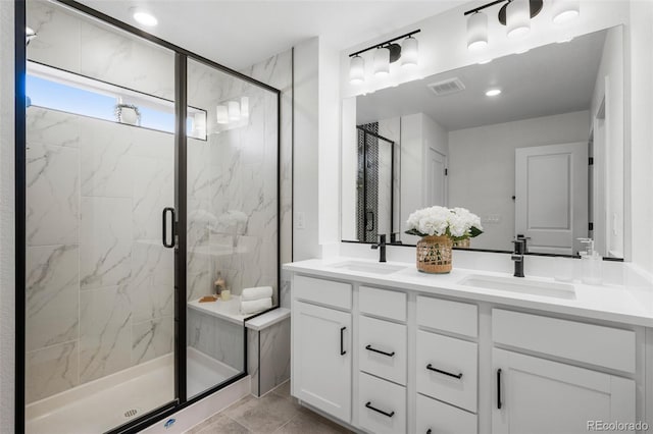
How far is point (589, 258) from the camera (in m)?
1.47
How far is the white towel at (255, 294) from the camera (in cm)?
231.4
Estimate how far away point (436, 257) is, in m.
1.69
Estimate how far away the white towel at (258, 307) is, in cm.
228.9
